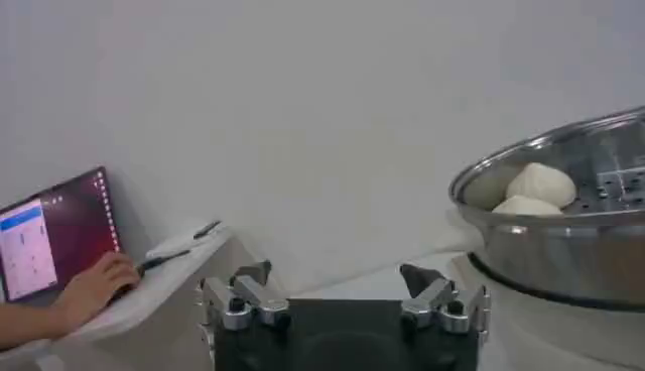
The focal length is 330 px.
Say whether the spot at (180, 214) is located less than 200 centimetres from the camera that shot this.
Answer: yes
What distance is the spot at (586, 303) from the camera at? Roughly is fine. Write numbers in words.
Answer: twenty-four centimetres
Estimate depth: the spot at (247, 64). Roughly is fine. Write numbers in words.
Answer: seventy centimetres
